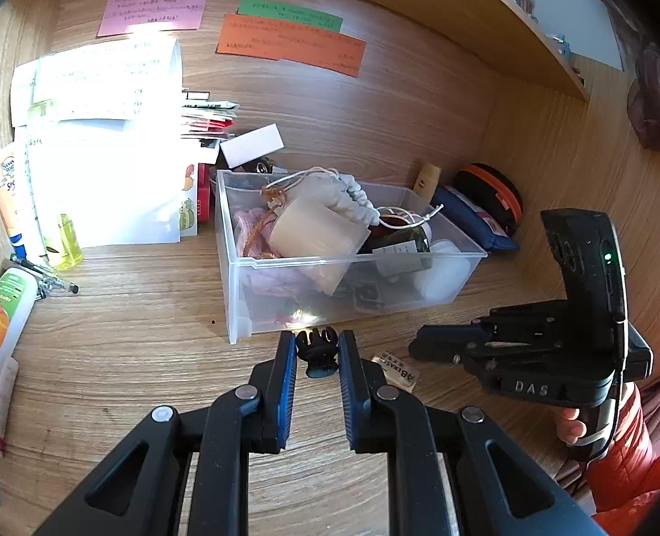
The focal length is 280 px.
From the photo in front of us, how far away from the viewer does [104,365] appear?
0.144 metres

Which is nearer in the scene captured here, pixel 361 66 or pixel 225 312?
pixel 225 312

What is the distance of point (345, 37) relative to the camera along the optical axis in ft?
0.993

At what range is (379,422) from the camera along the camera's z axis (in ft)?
0.234

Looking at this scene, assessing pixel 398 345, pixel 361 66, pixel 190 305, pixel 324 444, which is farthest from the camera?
pixel 361 66

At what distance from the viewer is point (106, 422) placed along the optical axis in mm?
114

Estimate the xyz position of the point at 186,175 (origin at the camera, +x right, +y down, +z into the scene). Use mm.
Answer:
(-150, -98, 254)

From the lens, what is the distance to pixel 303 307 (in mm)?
210

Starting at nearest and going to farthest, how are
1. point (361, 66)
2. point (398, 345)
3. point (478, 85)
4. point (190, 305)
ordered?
point (190, 305)
point (398, 345)
point (361, 66)
point (478, 85)

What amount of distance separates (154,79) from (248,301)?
0.601 feet

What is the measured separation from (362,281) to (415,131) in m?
0.368

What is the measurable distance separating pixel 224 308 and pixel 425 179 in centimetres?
40.9

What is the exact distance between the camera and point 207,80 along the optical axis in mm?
282

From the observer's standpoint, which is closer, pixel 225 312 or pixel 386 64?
pixel 225 312

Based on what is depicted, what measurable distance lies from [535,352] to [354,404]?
0.124 metres

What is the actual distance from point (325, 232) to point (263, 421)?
6.16 inches

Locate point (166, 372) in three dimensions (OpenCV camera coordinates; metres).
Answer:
(-0.114, 0.074, 0.161)

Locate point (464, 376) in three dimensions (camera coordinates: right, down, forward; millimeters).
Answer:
(125, 99, 223)

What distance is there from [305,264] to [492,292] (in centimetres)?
31.0

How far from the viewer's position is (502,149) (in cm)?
45.5

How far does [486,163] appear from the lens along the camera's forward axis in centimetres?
49.8

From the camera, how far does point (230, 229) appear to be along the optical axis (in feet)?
0.599

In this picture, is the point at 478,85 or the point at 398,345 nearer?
the point at 398,345
